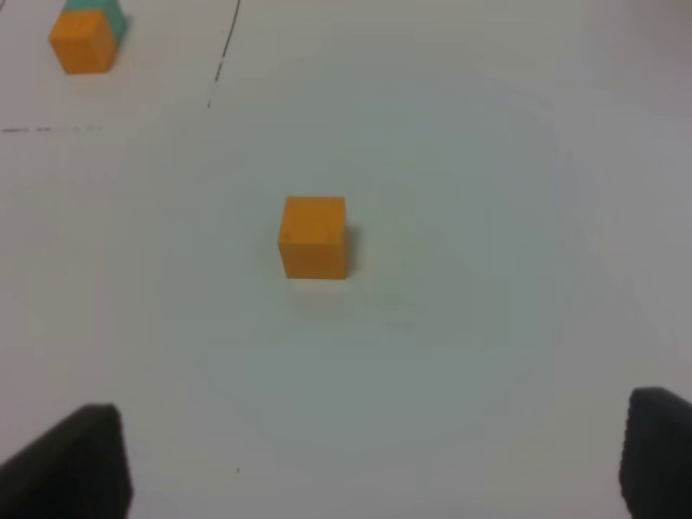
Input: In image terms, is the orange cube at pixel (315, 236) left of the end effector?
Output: Yes
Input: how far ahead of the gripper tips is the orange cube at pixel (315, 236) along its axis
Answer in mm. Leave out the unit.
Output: 287
